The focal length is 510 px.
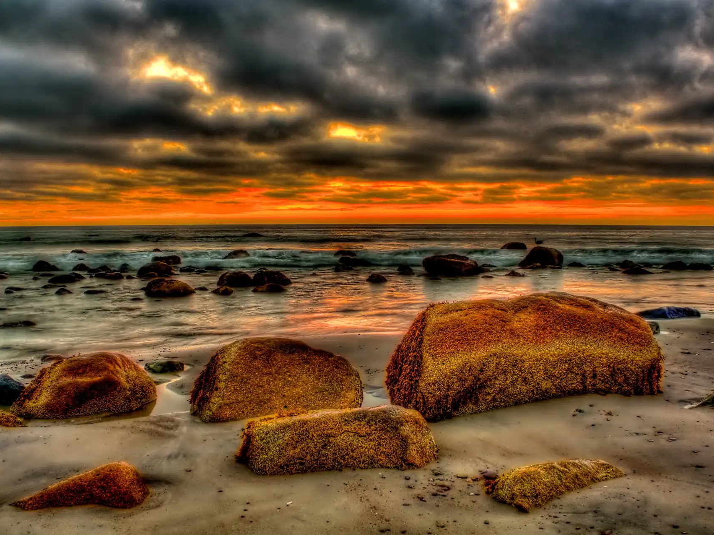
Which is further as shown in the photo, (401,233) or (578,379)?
(401,233)

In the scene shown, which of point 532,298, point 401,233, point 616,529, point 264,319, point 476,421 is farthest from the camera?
point 401,233

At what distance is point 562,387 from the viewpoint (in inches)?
187

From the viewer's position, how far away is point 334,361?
5.35 meters

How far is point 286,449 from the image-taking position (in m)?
3.53

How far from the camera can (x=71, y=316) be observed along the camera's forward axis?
11602mm

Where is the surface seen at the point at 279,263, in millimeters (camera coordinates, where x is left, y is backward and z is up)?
(4511, -29875, 213)

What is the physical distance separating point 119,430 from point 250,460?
1.62 m

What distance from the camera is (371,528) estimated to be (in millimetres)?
2866

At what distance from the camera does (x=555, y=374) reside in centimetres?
477

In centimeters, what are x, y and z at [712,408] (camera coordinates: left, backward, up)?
(-310, -449, -123)

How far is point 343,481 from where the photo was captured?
133 inches

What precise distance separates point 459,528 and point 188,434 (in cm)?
253

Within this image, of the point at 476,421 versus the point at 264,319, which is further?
the point at 264,319

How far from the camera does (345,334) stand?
849cm

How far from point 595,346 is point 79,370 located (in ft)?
17.0

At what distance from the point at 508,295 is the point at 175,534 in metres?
13.2

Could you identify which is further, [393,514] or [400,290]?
[400,290]

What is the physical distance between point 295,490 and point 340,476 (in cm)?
32

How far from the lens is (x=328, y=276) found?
21.7 meters

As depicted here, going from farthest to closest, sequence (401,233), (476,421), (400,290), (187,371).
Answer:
(401,233) → (400,290) → (187,371) → (476,421)

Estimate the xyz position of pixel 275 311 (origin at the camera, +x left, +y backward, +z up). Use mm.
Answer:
(1917, -12041, -1039)

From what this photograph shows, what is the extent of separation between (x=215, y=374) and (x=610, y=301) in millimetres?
11363
